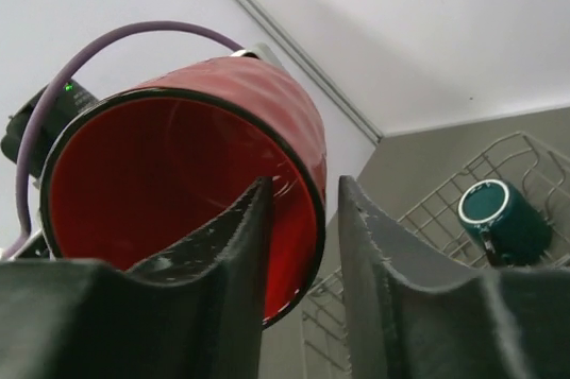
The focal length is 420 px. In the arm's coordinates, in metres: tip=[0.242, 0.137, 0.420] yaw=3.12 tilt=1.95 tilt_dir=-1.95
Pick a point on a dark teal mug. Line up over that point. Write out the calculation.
Dark teal mug: at (501, 221)
Going straight down, the gripper lands at: (305, 185)
Offset right in the picture ≈ 0.035 m
Offset up in the picture ≈ 0.299 m (as if seen from straight overhead; perspective puts the point's pixel below the landing spot)
Picture right, in the arm's axes = (cos(yaw), sin(yaw)) = (cos(3.12), sin(3.12)) = (-1.000, 0.022)
Picture up, in the arm's axes = (-sin(yaw), cos(yaw)) = (-0.022, -1.000)
Move = offset right × picture right + offset up × picture up = 0.035 × (-1.000, 0.022) + 0.299 × (-0.022, -1.000) = (-0.042, -0.298) m
Goal = tip + move = (0.242, 0.137) + (-0.042, -0.298) = (0.200, -0.161) m
Length of the move = √((-0.042)² + (-0.298)²) = 0.301 m
Lined up to begin with (within 0.02 m)? 0.301 ≥ 0.02, so no
